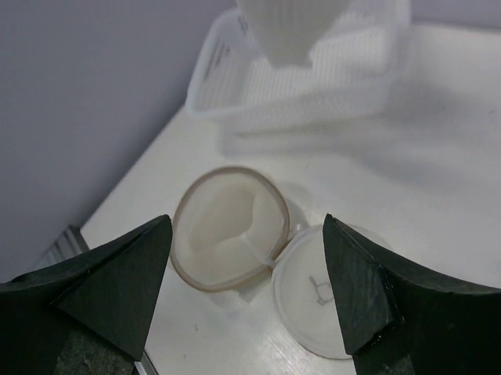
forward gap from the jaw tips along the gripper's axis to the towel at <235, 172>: Not visible.
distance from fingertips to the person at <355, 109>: Not in this picture.
